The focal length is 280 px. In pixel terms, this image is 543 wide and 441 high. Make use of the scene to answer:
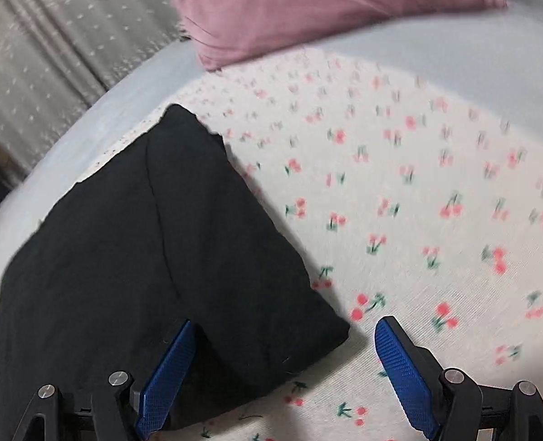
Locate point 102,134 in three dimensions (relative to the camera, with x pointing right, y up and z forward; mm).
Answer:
(-392, 204, 544)

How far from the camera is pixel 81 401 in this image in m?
0.06

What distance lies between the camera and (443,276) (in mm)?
121

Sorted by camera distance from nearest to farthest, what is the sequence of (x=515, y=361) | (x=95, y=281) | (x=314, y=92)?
(x=515, y=361), (x=95, y=281), (x=314, y=92)

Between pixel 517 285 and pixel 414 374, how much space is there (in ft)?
0.28

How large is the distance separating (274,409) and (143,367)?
3.06 inches

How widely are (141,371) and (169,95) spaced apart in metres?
0.51

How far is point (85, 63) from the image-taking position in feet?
5.11

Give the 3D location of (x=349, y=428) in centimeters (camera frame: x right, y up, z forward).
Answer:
(3.5, -9.6, 10.0)

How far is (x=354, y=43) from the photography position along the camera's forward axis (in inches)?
12.53

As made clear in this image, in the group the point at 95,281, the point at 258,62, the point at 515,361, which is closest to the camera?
the point at 515,361

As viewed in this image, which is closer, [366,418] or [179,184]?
[366,418]

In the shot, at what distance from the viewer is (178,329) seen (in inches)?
4.13

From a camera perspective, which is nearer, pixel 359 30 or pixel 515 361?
pixel 515 361

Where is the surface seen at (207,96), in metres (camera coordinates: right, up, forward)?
(-0.094, 0.182, 0.377)

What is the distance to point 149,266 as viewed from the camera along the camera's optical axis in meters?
0.17

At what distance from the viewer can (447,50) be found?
243mm

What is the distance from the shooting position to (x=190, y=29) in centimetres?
41.6

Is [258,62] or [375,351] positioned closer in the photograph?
[375,351]

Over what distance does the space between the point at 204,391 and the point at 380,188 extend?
155 millimetres

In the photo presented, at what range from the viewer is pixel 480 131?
161 millimetres

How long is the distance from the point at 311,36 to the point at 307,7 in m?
0.05

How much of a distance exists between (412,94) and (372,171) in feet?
0.34
